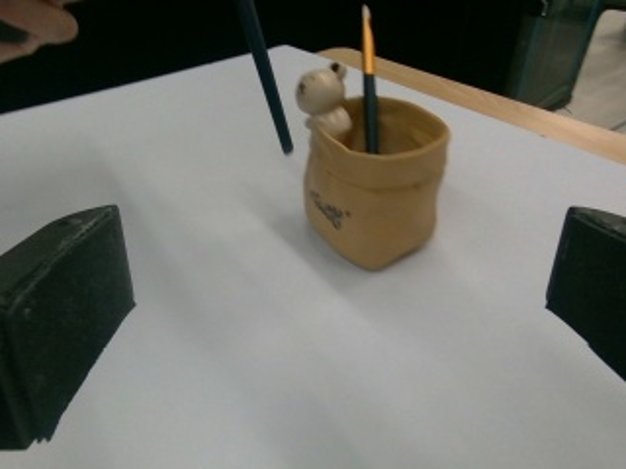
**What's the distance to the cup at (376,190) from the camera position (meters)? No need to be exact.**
0.21m

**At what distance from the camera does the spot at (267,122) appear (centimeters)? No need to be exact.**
42cm

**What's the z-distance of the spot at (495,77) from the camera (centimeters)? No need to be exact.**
144cm

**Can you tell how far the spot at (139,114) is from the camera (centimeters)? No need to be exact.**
45cm

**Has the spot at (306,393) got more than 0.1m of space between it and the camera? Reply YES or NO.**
YES

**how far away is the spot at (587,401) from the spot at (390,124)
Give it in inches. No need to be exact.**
7in

